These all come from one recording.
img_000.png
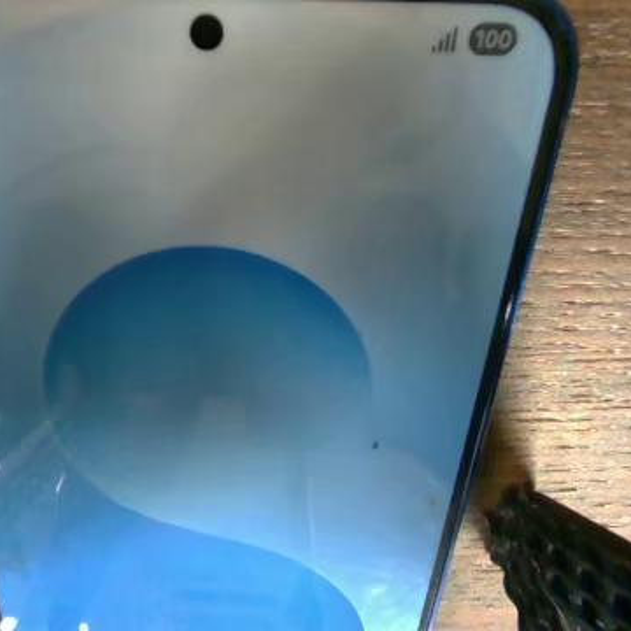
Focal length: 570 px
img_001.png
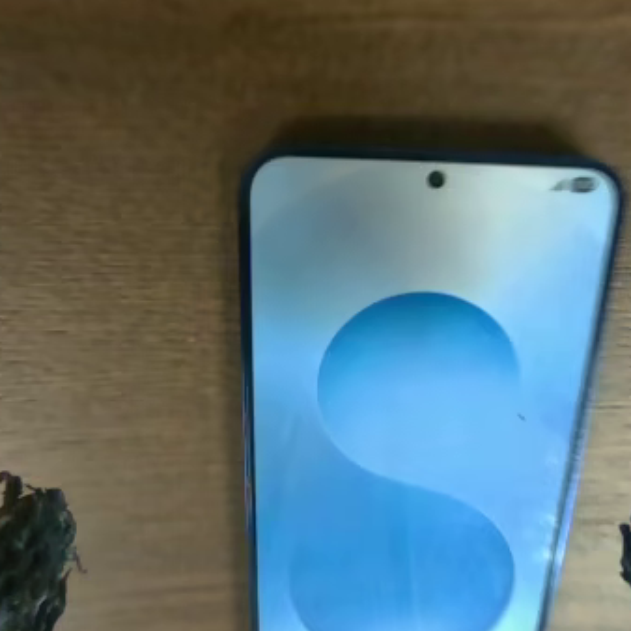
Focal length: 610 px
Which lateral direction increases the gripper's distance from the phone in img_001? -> Left
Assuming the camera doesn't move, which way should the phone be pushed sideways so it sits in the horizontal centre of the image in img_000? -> Right
